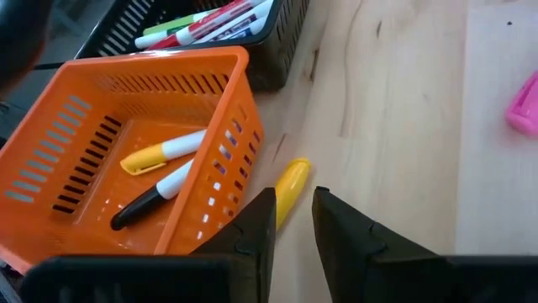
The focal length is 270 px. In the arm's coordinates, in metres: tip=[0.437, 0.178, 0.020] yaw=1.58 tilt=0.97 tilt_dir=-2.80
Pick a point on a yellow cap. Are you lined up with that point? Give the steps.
Yellow cap: pixel (290, 184)
Spot straight below the gripper: (316, 220)
Gap right in the image: about -0.009 m
Gap up in the image: about 0.016 m
Image right, in the arm's axes = (cos(yaw), sin(yaw)) = (cos(1.58), sin(1.58)) = (-0.009, 1.000)
Image up, in the arm's axes = (-sin(yaw), cos(yaw)) = (-1.000, -0.009)
Move = gap right * image right + gap up * image up = -0.009 * (-0.009, 1.000) + 0.016 * (-1.000, -0.009) = (-0.016, -0.009) m
New position = tip + move = (0.437, 0.178) + (-0.016, -0.009) = (0.421, 0.169) m
Length of the move = sqrt((-0.016)^2 + (-0.009)^2) = 0.018 m
Lined up (within 0.02 m)? 0.018 < 0.02, so yes
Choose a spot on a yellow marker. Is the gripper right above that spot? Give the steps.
Yellow marker: pixel (150, 158)
Spot straight below the gripper: (316, 220)
Gap right in the image: about -0.100 m
Gap up in the image: about 0.048 m
Image right, in the arm's axes = (cos(yaw), sin(yaw)) = (cos(1.58), sin(1.58)) = (-0.009, 1.000)
Image up, in the arm's axes = (-sin(yaw), cos(yaw)) = (-1.000, -0.009)
Move = gap right * image right + gap up * image up = -0.100 * (-0.009, 1.000) + 0.048 * (-1.000, -0.009) = (-0.047, -0.100) m
New position = tip + move = (0.437, 0.178) + (-0.047, -0.100) = (0.390, 0.078) m
Length of the move = sqrt((-0.047)^2 + (-0.100)^2) = 0.110 m
Lined up (within 0.02 m)? 0.110 >= 0.02, so no
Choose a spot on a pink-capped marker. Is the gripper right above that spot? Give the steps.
Pink-capped marker: pixel (522, 110)
Spot straight below the gripper: (316, 220)
Gap right in the image: about 0.092 m
Gap up in the image: about 0.034 m
Image right, in the arm's axes = (cos(yaw), sin(yaw)) = (cos(1.58), sin(1.58)) = (-0.009, 1.000)
Image up, in the arm's axes = (-sin(yaw), cos(yaw)) = (-1.000, -0.009)
Move = gap right * image right + gap up * image up = 0.092 * (-0.009, 1.000) + 0.034 * (-1.000, -0.009) = (-0.035, 0.092) m
New position = tip + move = (0.437, 0.178) + (-0.035, 0.092) = (0.402, 0.270) m
Length of the move = sqrt((-0.035)^2 + 0.092^2) = 0.098 m
Lined up (within 0.02 m)? 0.098 >= 0.02, so no
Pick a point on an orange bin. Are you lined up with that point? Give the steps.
Orange bin: pixel (120, 103)
Spot straight below the gripper: (316, 220)
Gap right in the image: about -0.132 m
Gap up in the image: about 0.096 m
Image right, in the arm's axes = (cos(yaw), sin(yaw)) = (cos(1.58), sin(1.58)) = (-0.009, 1.000)
Image up, in the arm's axes = (-sin(yaw), cos(yaw)) = (-1.000, -0.009)
Move = gap right * image right + gap up * image up = -0.132 * (-0.009, 1.000) + 0.096 * (-1.000, -0.009) = (-0.095, -0.133) m
New position = tip + move = (0.437, 0.178) + (-0.095, -0.133) = (0.342, 0.045) m
Length of the move = sqrt((-0.095)^2 + (-0.133)^2) = 0.163 m
Lined up (within 0.02 m)? 0.163 >= 0.02, so no
